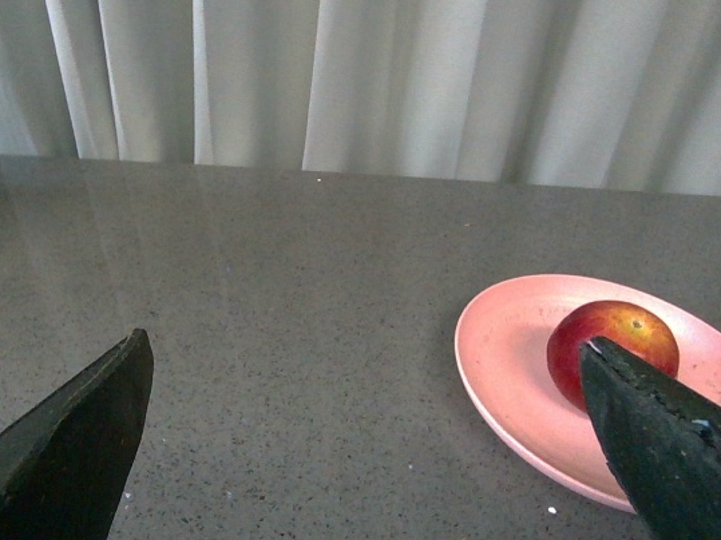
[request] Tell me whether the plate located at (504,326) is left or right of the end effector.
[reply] Right
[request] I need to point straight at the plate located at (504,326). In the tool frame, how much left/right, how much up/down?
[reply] Right 157mm; down 223mm
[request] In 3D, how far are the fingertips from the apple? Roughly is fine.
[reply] 329mm
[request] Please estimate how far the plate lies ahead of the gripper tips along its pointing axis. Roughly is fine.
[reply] 280mm
